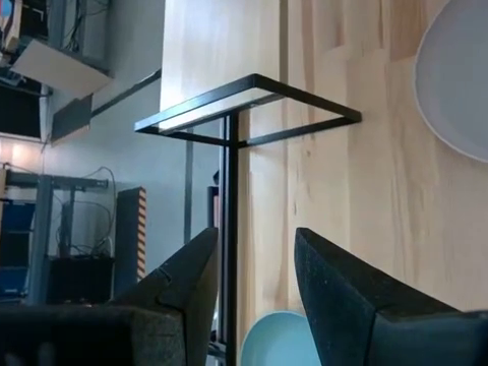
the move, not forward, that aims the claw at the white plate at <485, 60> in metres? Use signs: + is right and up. [0.218, 0.061]
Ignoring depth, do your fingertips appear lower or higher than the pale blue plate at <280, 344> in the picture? Higher
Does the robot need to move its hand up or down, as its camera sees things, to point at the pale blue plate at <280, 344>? down
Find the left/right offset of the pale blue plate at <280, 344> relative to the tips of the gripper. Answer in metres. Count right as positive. 0.054
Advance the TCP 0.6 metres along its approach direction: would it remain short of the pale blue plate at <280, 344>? No
